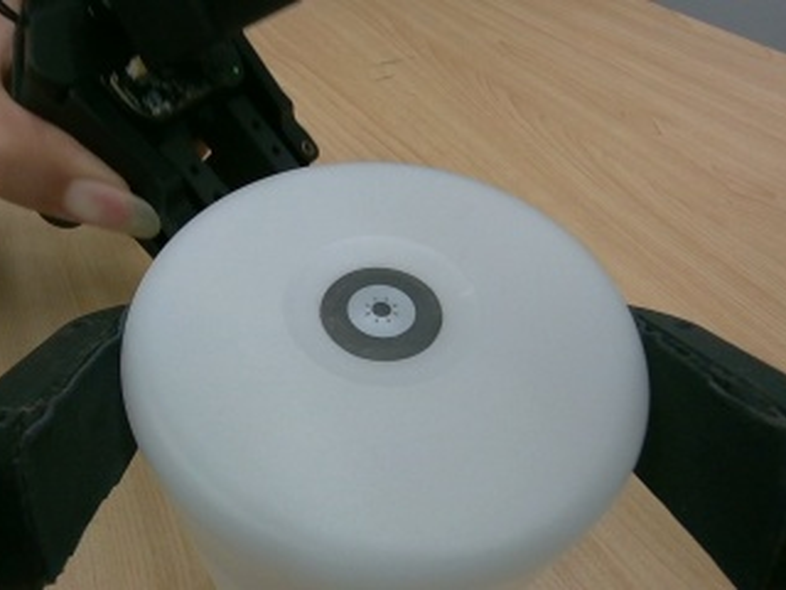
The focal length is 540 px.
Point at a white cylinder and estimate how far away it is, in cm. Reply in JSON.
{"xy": [386, 379], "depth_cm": 7.1}
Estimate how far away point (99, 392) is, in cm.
7.5
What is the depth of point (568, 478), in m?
0.063
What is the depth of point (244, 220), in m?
0.088
